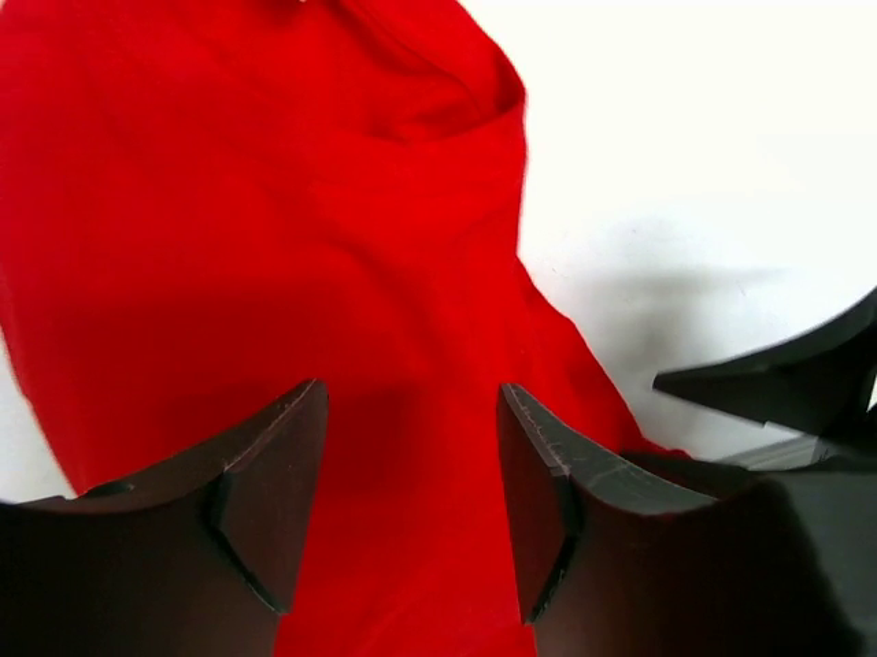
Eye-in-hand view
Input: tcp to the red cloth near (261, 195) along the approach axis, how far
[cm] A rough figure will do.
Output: Roughly 7 cm
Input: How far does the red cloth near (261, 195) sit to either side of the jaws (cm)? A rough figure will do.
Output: 5 cm left
